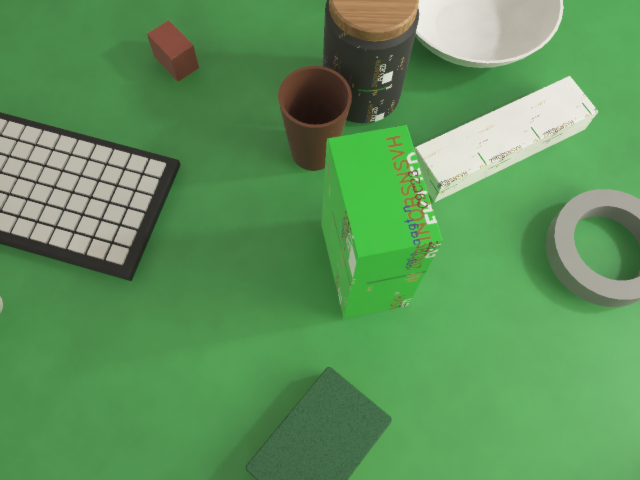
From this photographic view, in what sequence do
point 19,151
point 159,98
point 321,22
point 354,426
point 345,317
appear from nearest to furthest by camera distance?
point 354,426
point 345,317
point 19,151
point 159,98
point 321,22

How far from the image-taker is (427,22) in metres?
0.714

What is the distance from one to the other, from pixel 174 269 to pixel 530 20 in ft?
1.545

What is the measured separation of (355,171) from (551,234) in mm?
249

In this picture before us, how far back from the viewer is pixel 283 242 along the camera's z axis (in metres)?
0.614

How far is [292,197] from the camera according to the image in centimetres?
63.3

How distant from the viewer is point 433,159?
0.614 metres

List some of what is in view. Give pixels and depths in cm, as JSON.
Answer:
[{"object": "cup", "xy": [313, 106], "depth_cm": 62.2}]

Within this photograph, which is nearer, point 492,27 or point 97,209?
point 97,209

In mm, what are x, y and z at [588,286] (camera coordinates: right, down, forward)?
(246, 43, 579)

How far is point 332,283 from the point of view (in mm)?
600

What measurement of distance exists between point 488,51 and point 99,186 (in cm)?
44.0

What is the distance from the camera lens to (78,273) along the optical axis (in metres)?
0.597

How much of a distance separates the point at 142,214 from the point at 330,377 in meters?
0.237

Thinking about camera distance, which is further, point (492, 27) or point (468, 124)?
point (492, 27)

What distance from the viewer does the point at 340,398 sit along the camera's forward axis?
53.4cm

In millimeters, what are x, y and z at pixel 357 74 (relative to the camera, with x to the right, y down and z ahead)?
(35, -154, 588)

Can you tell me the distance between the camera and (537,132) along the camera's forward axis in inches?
24.73
